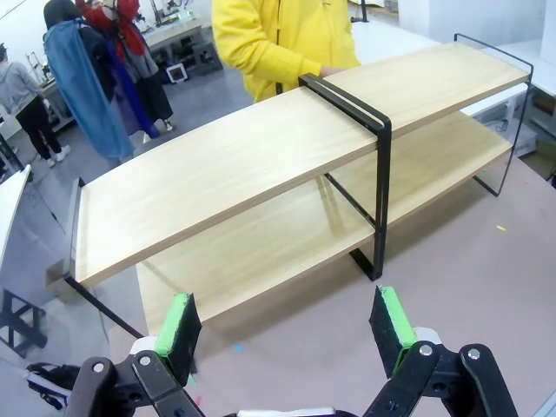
does the spot at (221, 203) exceed 20 centimeters in distance from the camera
yes
Determine whether the spot at (92, 378) is positioned farther from the camera than the spot at (144, 241).
no
In this photo, does the spot at (287, 26) lie less than 100 centimeters from the point the shot was taken from?
yes
Given the spot at (328, 230) and the spot at (500, 196), return the one farther from the camera. Reply in plain English.
The spot at (500, 196), it's more distant.
